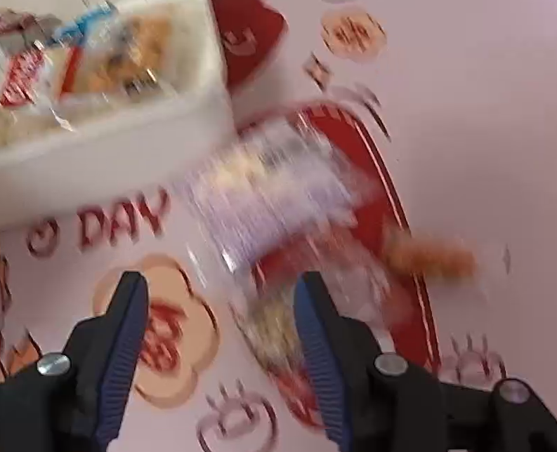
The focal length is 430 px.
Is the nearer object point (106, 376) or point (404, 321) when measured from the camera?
point (106, 376)

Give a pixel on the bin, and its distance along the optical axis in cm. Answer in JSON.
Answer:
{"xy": [50, 171], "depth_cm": 22.8}

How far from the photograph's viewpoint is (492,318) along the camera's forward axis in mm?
223

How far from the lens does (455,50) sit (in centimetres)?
29.8

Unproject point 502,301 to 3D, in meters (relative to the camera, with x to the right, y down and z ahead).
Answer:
(0.132, 0.047, 0.226)

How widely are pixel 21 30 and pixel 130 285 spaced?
0.336 meters

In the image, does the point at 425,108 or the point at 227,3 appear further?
the point at 227,3

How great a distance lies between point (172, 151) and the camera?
0.241 m

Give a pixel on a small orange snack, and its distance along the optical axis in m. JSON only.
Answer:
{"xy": [429, 257], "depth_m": 0.224}

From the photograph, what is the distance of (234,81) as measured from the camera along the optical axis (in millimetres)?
312

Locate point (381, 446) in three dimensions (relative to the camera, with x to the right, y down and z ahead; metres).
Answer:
(0.020, 0.042, 0.072)

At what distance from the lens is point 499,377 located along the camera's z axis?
20.9 cm

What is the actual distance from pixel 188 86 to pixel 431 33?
0.200 metres

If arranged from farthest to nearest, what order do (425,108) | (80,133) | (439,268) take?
(425,108) → (439,268) → (80,133)

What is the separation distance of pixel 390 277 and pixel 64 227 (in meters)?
0.222

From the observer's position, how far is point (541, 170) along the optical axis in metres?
0.252

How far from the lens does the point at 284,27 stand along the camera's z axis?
1.076 ft

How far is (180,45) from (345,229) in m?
0.182

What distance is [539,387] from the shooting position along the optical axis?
0.665ft
